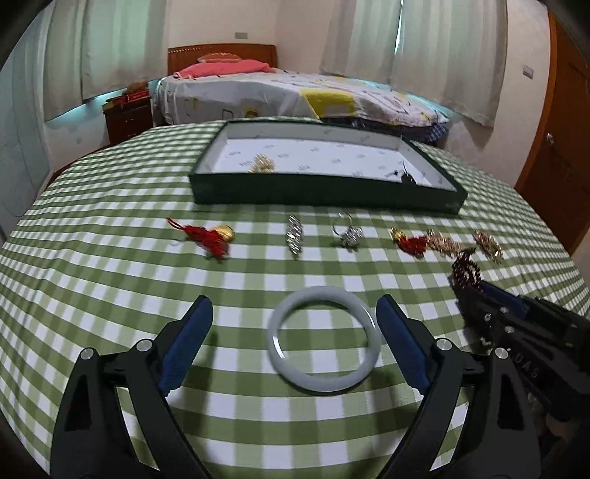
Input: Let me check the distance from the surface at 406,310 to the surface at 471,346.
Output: 67 millimeters or so.
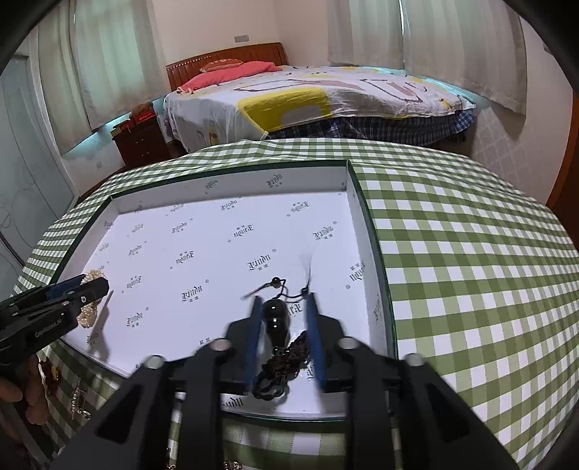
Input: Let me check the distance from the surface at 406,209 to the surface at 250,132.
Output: 334 millimeters or so.
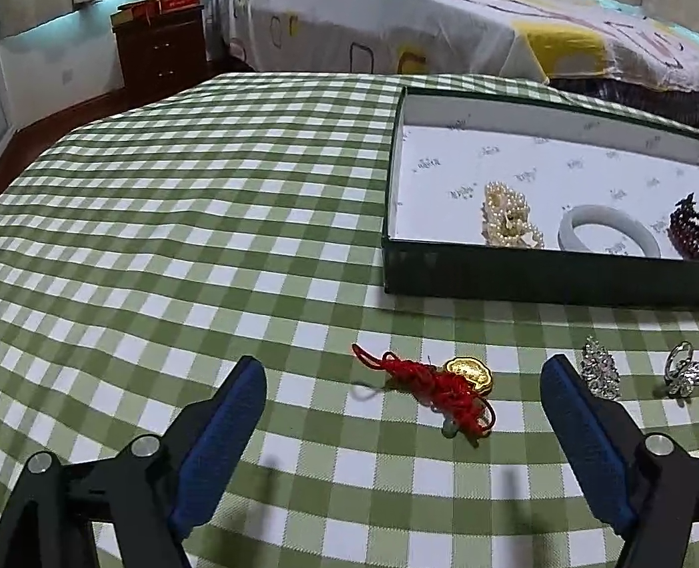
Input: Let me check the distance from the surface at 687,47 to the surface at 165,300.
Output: 1594 millimeters or so.
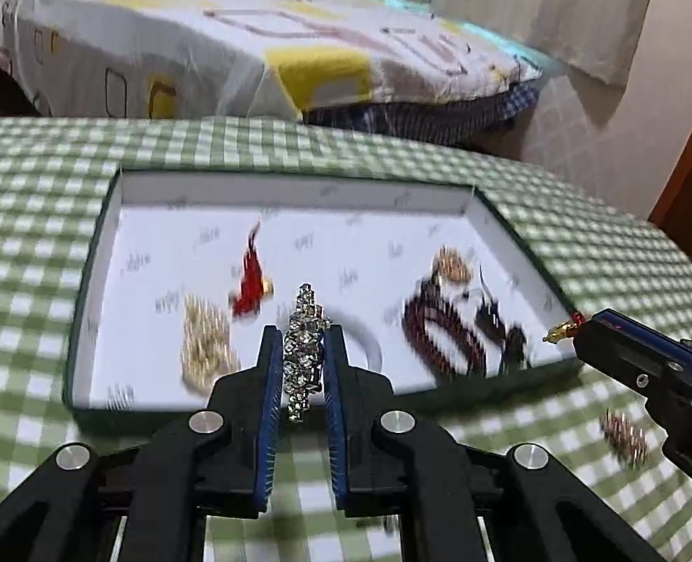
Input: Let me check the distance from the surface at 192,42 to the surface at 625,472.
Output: 716 millimeters or so.
